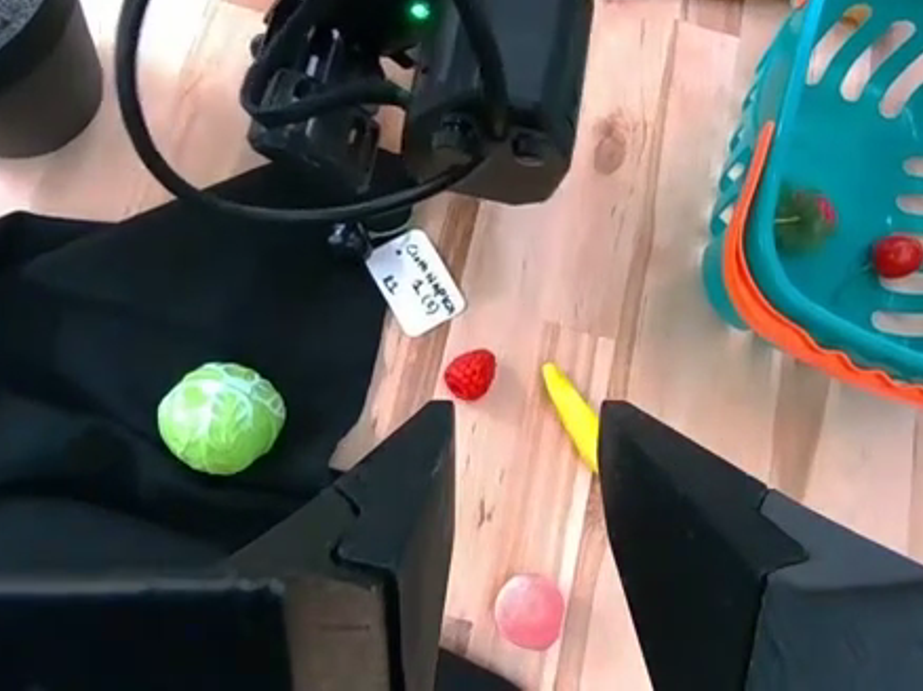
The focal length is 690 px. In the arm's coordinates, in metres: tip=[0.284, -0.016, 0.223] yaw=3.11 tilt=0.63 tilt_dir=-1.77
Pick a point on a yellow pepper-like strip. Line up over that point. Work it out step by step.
Yellow pepper-like strip: at (572, 413)
Where the gripper would land: (440, 482)
Offset right in the image ≈ 0.065 m
Offset up in the image ≈ 0.033 m
Image right, in the arm's axes = (cos(yaw), sin(yaw)) = (cos(3.11), sin(3.11)) = (-1.000, 0.032)
Image up, in the arm's axes = (-sin(yaw), cos(yaw)) = (-0.032, -1.000)
Move = offset right · image right + offset up · image up = 0.065 · (-1.000, 0.032) + 0.033 · (-0.032, -1.000) = (-0.066, -0.031) m
Target = tip + move = (0.284, -0.016) + (-0.066, -0.031) = (0.218, -0.047) m
Length of the move = √((-0.066)² + (-0.031)²) = 0.073 m
Lined up already (within 0.02 m)? 0.073 ≥ 0.02, so no
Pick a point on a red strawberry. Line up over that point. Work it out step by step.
Red strawberry: at (470, 371)
Where the gripper would land: (440, 482)
Offset right in the image ≈ 0.013 m
Offset up in the image ≈ 0.052 m
Image right, in the arm's axes = (cos(yaw), sin(yaw)) = (cos(3.11), sin(3.11)) = (-1.000, 0.032)
Image up, in the arm's axes = (-sin(yaw), cos(yaw)) = (-0.032, -1.000)
Move = offset right · image right + offset up · image up = 0.013 · (-1.000, 0.032) + 0.052 · (-0.032, -1.000) = (-0.015, -0.052) m
Target = tip + move = (0.284, -0.016) + (-0.015, -0.052) = (0.269, -0.068) m
Length of the move = √((-0.015)² + (-0.052)²) = 0.054 m
Lined up already (within 0.02 m)? 0.054 ≥ 0.02, so no
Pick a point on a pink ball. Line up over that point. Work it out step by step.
Pink ball: at (529, 607)
Where the gripper would land: (440, 482)
Offset right in the image ≈ 0.042 m
Offset up in the image ≈ -0.057 m
Image right, in the arm's axes = (cos(yaw), sin(yaw)) = (cos(3.11), sin(3.11)) = (-1.000, 0.032)
Image up, in the arm's axes = (-sin(yaw), cos(yaw)) = (-0.032, -1.000)
Move = offset right · image right + offset up · image up = 0.042 · (-1.000, 0.032) + (-0.057) · (-0.032, -1.000) = (-0.040, 0.058) m
Target = tip + move = (0.284, -0.016) + (-0.040, 0.058) = (0.244, 0.042) m
Length of the move = √((-0.040)² + 0.058²) = 0.070 m
Lined up already (within 0.02 m)? 0.070 ≥ 0.02, so no
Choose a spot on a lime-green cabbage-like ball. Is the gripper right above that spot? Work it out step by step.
Lime-green cabbage-like ball: at (222, 416)
Where the gripper would land: (440, 482)
Offset right in the image ≈ -0.096 m
Offset up in the image ≈ 0.025 m
Image right, in the arm's axes = (cos(yaw), sin(yaw)) = (cos(3.11), sin(3.11)) = (-1.000, 0.032)
Image up, in the arm's axes = (-sin(yaw), cos(yaw)) = (-0.032, -1.000)
Move = offset right · image right + offset up · image up = -0.096 · (-1.000, 0.032) + 0.025 · (-0.032, -1.000) = (0.095, -0.028) m
Target = tip + move = (0.284, -0.016) + (0.095, -0.028) = (0.379, -0.044) m
Length of the move = √(0.095² + (-0.028)²) = 0.099 m
Lined up (within 0.02 m)? 0.099 ≥ 0.02, so no
